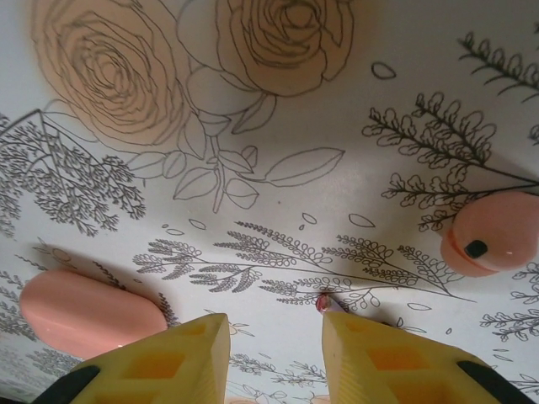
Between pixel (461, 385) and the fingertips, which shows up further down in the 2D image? pixel (461, 385)
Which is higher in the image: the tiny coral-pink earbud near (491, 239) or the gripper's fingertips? the tiny coral-pink earbud near (491, 239)
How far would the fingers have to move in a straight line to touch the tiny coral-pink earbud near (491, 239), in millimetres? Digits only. 59
